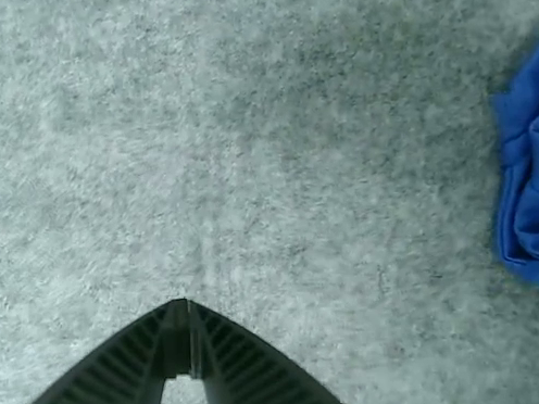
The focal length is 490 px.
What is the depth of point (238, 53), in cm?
19.8
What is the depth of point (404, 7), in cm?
19.1
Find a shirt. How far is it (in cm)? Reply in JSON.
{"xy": [534, 185], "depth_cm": 19.1}
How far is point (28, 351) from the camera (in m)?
0.233
